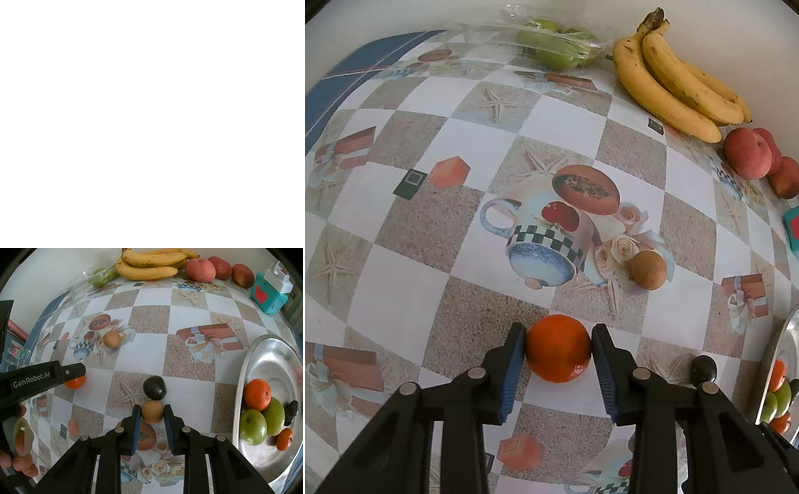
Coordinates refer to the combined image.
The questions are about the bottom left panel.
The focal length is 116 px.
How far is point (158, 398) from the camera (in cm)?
11.9
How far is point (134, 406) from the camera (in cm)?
11.2
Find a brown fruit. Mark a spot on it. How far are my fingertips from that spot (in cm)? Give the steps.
Where the fingertips would meet: pixel (151, 410), depth ~ 12.9 cm
Brown fruit: pixel (152, 412), depth ~ 10.7 cm
Forward = object depth - fingertip depth = 10.7 - 12.9 = -2.2 cm
Right of the fingertips ~ 0.0 cm
Down from the fingertips ~ -0.4 cm
Total distance = sqrt(forward**2 + right**2 + down**2) = sqrt((-2.2)**2 + 0.0**2 + (-0.4)**2) = 2.2 cm
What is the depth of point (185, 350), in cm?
14.1
